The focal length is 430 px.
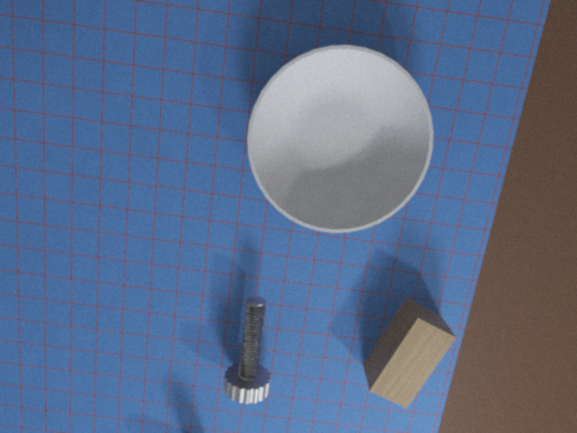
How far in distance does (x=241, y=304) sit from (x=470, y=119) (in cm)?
28.8

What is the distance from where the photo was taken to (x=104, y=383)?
0.477 metres

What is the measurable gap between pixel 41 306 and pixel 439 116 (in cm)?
44.2

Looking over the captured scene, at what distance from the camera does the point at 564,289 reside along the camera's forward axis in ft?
3.971

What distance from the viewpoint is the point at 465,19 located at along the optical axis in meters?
0.382

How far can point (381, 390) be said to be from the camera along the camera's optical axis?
0.426 m

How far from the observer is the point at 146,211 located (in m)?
0.428

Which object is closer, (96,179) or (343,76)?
(343,76)

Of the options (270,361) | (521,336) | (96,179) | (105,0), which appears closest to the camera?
(105,0)

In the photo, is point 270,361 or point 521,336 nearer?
point 270,361

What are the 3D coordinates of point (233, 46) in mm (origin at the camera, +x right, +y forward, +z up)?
(-50, 389, 152)

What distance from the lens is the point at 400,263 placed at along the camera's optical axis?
43.9 cm

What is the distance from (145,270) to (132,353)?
0.098 m

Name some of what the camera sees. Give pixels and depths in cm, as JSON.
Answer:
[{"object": "bowl", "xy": [340, 139], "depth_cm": 40.5}, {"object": "block", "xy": [407, 353], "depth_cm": 41.5}, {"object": "bolt", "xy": [249, 374], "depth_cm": 43.5}]

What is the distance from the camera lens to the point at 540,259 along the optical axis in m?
1.189

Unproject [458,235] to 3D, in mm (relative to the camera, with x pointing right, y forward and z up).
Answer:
(169, 431, -19)

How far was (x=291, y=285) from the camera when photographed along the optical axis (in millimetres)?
446

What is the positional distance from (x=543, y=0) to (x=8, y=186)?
1.708 feet
